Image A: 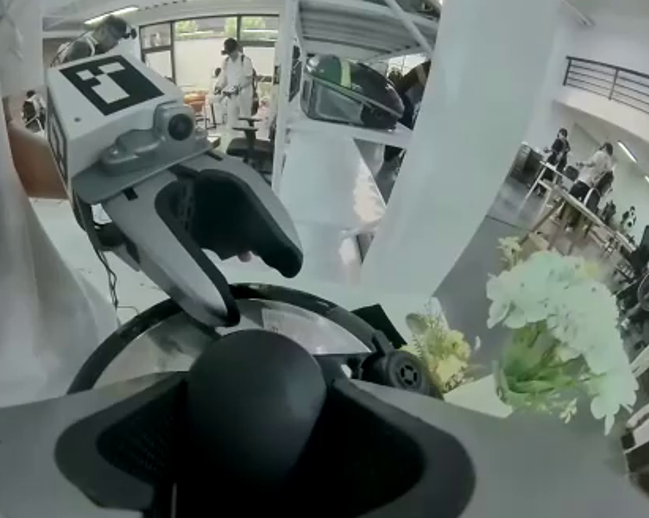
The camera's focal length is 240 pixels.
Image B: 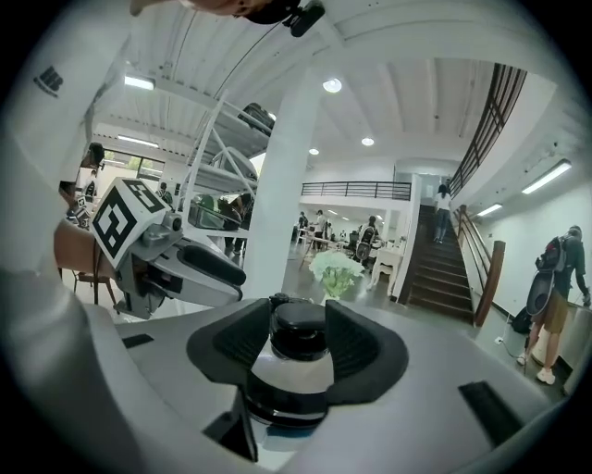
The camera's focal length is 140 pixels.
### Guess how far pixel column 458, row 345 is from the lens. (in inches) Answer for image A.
17 inches

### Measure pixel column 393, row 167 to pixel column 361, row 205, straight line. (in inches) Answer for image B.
89 inches

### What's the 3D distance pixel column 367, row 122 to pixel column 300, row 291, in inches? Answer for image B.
246 inches

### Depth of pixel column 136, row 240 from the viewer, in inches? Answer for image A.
4 inches

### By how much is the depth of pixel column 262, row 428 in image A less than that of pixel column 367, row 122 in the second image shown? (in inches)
167 inches

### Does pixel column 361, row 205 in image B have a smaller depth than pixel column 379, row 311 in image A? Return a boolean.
False

